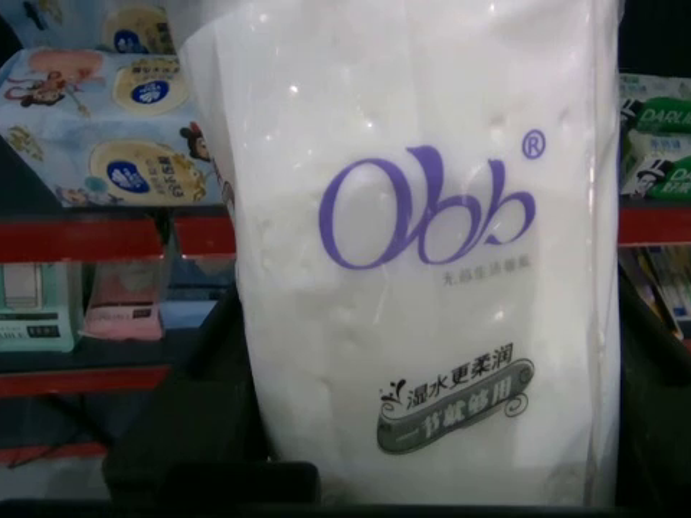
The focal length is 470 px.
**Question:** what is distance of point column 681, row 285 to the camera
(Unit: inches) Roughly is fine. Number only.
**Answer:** 31

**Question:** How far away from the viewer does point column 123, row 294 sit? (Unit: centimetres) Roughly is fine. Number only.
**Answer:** 77

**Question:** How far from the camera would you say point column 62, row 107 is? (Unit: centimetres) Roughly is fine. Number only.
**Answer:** 32

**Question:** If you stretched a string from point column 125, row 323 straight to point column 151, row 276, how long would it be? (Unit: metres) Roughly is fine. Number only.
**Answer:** 0.08

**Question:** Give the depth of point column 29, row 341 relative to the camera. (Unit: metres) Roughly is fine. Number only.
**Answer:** 0.74

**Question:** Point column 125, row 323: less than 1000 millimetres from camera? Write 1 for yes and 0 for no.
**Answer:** 1

